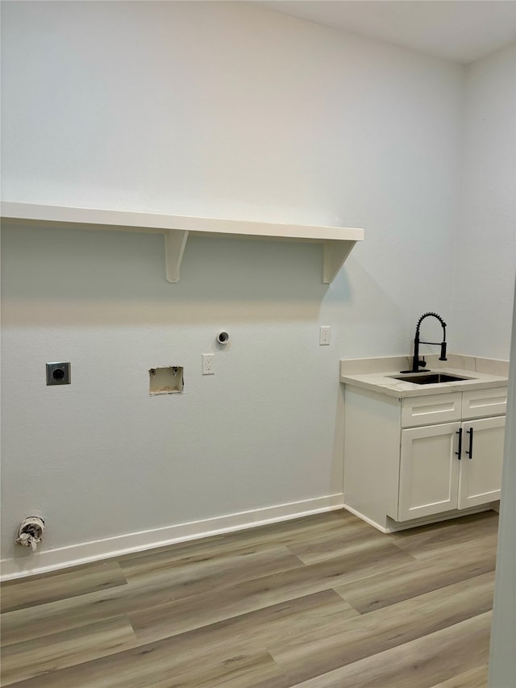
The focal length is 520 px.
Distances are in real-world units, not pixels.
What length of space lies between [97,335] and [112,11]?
1485 mm

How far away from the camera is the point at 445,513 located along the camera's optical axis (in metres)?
3.03

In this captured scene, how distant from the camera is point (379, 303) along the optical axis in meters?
3.23

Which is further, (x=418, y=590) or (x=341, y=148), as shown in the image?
(x=341, y=148)

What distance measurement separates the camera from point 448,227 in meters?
3.45

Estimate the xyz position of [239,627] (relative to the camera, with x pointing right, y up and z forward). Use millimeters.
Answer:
(-75, -1127, 2049)

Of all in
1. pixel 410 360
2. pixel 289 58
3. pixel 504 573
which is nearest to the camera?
pixel 504 573

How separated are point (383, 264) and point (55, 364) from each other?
2.00 metres

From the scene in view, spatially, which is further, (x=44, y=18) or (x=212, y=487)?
(x=212, y=487)

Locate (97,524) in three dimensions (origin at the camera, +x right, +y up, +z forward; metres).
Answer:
(-0.79, -0.89, 2.55)

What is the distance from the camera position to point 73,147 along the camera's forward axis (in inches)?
92.3

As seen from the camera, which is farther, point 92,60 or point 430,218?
point 430,218

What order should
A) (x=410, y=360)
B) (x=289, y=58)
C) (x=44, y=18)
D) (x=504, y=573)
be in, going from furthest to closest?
(x=410, y=360) → (x=289, y=58) → (x=44, y=18) → (x=504, y=573)

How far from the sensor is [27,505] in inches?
94.1

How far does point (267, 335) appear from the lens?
9.47 ft

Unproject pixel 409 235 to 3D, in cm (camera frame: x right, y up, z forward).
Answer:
(97, 70, 330)

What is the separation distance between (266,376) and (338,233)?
871 mm

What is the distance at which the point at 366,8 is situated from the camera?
2691mm

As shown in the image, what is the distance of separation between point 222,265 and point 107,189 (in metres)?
0.68

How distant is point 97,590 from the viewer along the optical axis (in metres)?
2.29

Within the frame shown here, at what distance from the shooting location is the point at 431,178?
334cm

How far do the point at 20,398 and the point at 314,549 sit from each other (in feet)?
5.35

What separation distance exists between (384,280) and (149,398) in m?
1.63
